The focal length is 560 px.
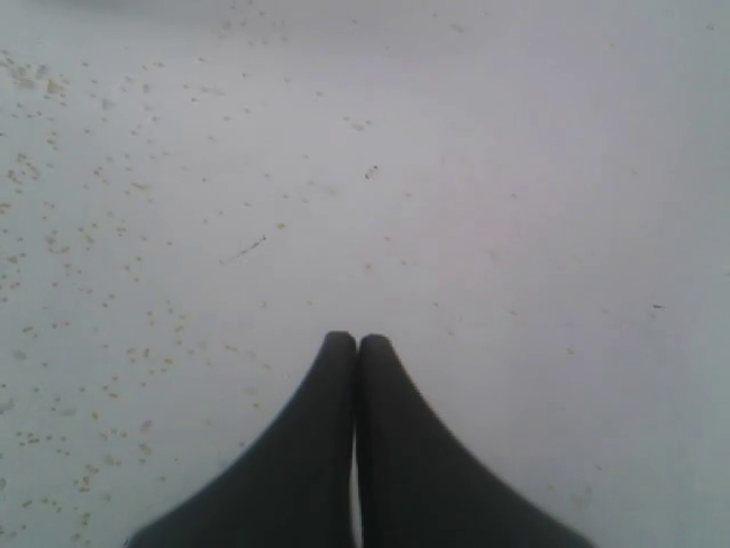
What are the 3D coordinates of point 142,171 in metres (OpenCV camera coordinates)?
(-0.099, -0.036, 0.254)

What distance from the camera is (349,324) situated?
246 millimetres

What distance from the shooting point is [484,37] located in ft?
0.89

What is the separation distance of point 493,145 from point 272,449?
0.707 feet

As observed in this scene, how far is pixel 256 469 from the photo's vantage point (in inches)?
2.73

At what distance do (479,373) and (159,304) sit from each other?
142 mm

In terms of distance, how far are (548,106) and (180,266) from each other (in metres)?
0.18

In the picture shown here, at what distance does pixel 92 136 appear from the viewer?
255 mm

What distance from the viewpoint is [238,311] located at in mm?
245

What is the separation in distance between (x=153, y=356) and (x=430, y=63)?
18.3cm

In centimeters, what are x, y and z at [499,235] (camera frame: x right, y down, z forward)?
(6.1, -0.7, 25.6)

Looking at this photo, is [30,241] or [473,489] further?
[30,241]

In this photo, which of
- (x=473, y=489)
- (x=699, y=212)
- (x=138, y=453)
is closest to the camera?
(x=473, y=489)

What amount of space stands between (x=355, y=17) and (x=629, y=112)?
0.14m

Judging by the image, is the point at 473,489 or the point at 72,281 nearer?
the point at 473,489

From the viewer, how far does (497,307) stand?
0.821ft

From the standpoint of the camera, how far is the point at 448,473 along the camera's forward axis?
6.9cm

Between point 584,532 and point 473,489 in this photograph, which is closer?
point 473,489

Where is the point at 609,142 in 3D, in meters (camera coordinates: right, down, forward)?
(0.115, -0.051, 0.265)

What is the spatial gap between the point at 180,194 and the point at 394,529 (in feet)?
0.71

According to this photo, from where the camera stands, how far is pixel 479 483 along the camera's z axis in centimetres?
6.7

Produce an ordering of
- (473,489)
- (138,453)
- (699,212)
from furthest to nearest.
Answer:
(699,212) > (138,453) > (473,489)

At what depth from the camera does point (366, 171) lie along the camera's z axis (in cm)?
25.8
